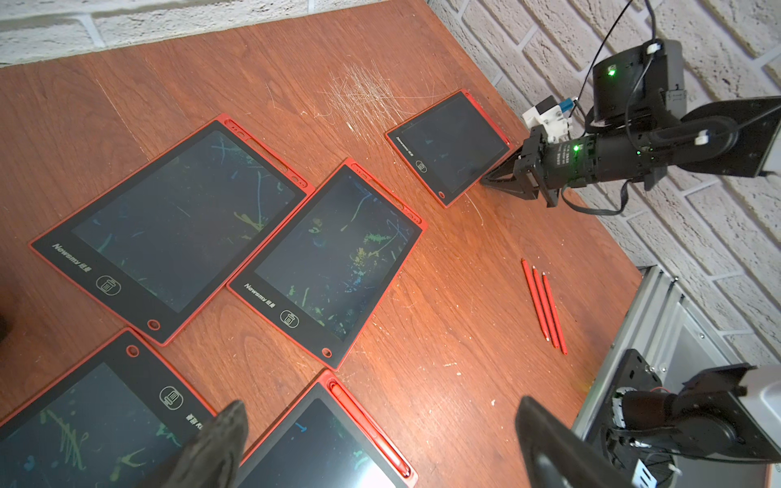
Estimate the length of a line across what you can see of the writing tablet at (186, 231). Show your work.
True size ≈ 14.3 cm
Edge pixels: (128, 176), (231, 273)
Size in pixels = √((231 - 128)² + (273 - 176)²) = 141 px
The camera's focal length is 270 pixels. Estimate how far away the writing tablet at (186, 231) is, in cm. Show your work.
Distance = focal length × true size / size in pixels = 270 × 14.3 / 141 = 27.4 cm
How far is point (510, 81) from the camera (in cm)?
55.4
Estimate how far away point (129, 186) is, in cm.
28.2
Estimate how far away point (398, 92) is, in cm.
46.0
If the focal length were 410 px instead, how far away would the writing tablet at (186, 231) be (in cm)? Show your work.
Distance = focal length × true size / size in pixels = 410 × 14.3 / 141 = 41.6 cm
